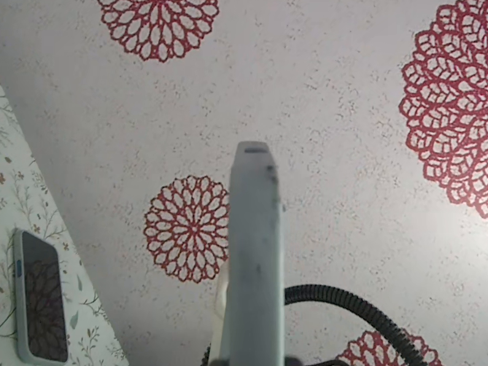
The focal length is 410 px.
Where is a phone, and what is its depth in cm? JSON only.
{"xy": [42, 339], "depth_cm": 44.3}
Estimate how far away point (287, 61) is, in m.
0.699
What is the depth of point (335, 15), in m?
0.697
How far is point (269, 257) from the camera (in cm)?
7.3
